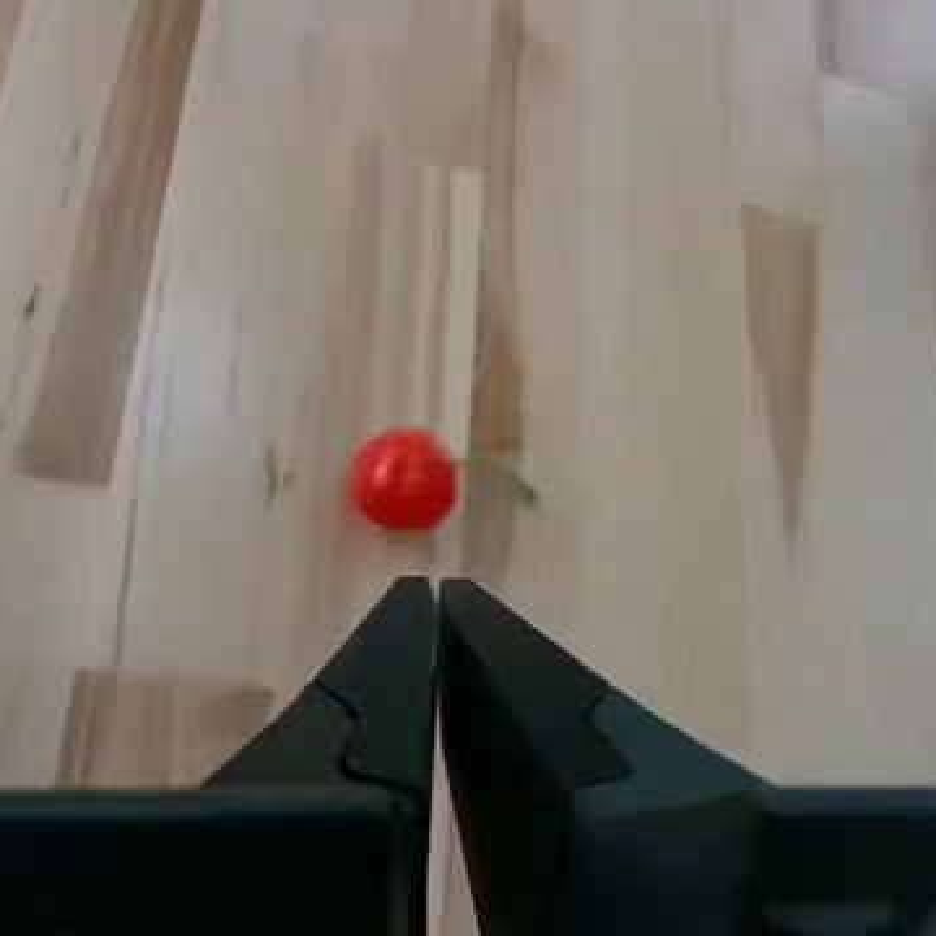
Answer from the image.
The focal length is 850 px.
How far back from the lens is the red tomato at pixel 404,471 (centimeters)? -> 19.7
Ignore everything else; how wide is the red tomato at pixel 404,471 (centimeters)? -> 2.5
